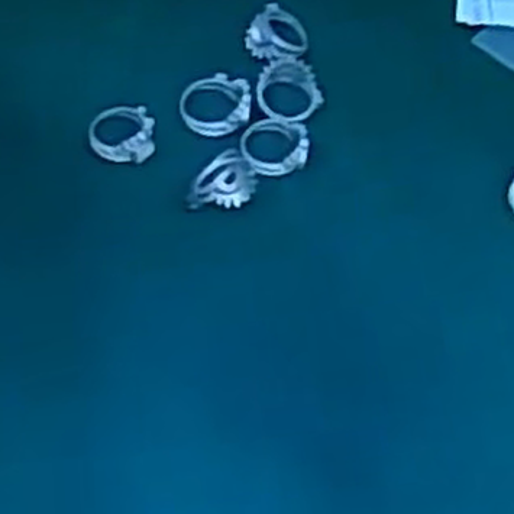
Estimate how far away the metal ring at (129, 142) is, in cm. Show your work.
Endpoints: (87, 134), (153, 134)
Physical size ≈ 2.2 cm
Size in pixels = 153 − 87 = 66 px
Focal length ≈ 1090 px
Depth = focal length × physical size ÷ size in pixels = 1090 × 2.2 ÷ 66 = 36.3 cm
